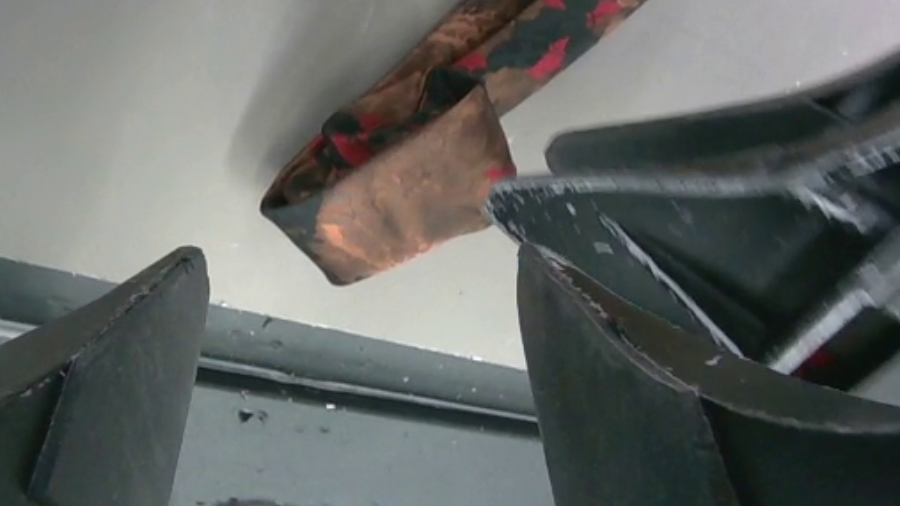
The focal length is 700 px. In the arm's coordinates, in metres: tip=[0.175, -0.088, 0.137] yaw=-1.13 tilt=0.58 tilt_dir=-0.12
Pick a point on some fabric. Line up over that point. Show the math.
Fabric: pixel (400, 169)
Spot straight below the gripper: (251, 102)
Offset right in the picture ≈ 0.037 m
Offset up in the picture ≈ -0.010 m
Picture right, in the arm's axes = (cos(yaw), sin(yaw)) = (cos(-1.13), sin(-1.13)) = (0.427, -0.904)
Picture up, in the arm's axes = (-sin(yaw), cos(yaw)) = (0.904, 0.427)
Move = offset right · picture right + offset up · picture up = 0.037 · (0.427, -0.904) + (-0.010) · (0.904, 0.427) = (0.007, -0.038) m
New position = tip + move = (0.175, -0.088) + (0.007, -0.038) = (0.182, -0.126) m
Length of the move = √(0.007² + (-0.038)²) = 0.039 m
Lined up already (within 0.02 m)? 0.039 ≥ 0.02, so no
